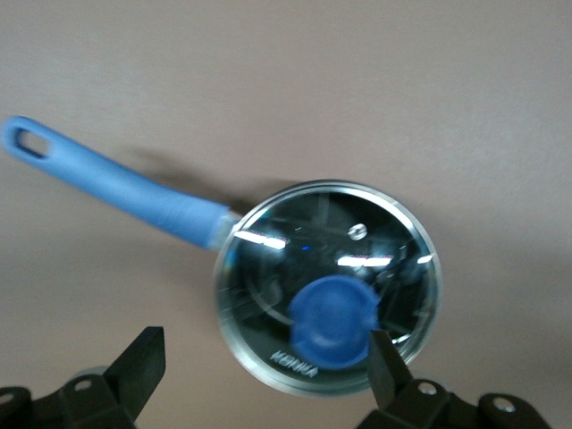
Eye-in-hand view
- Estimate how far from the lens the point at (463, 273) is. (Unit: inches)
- 13.6 inches.
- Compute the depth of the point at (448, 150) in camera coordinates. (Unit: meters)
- 0.328 meters.
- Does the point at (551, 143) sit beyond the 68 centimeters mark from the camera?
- Nope.
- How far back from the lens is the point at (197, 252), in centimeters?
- 34.5 centimeters.
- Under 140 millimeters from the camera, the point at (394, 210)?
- Nope.
